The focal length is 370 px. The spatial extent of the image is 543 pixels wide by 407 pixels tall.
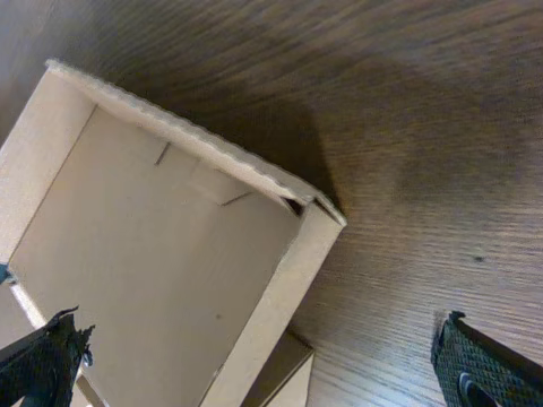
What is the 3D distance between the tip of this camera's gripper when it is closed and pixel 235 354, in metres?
0.06

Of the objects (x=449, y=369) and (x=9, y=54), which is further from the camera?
(x=9, y=54)

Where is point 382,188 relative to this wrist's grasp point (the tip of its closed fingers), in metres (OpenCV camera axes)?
(0.044, -0.040, 0.040)

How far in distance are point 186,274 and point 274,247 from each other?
49 mm

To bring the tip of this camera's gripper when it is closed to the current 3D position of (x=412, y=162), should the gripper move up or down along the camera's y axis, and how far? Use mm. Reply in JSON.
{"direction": "up", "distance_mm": 48}

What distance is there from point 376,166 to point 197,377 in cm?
11.7

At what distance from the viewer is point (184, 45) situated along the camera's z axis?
172mm

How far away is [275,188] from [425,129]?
0.174ft

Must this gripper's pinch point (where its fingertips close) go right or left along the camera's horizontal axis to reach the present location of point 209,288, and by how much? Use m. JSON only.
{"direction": "left", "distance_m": 0.025}

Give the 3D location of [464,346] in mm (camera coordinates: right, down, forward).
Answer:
(43, 32, 83)

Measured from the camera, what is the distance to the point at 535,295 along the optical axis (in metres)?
0.12

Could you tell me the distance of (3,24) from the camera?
32.9 cm

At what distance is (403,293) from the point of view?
5.93 inches

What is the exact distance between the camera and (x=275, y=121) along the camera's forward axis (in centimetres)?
15.5

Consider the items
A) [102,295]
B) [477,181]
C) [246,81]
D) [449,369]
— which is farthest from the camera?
[102,295]

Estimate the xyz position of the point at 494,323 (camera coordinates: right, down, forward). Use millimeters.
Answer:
(77, 42, 129)

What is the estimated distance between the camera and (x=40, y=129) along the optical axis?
228 mm

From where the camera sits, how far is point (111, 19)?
0.672 ft

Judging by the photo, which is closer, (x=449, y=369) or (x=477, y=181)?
(x=449, y=369)

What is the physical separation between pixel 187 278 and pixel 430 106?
129mm

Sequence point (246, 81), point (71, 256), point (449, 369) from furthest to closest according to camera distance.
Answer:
point (71, 256), point (246, 81), point (449, 369)

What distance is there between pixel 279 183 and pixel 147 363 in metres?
0.12

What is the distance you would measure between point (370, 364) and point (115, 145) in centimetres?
19.3

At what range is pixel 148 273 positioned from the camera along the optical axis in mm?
190

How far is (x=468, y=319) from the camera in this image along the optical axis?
0.14 meters

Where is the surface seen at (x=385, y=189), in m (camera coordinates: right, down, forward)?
(0.041, -0.005, 0.135)

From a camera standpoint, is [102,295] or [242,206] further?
[102,295]
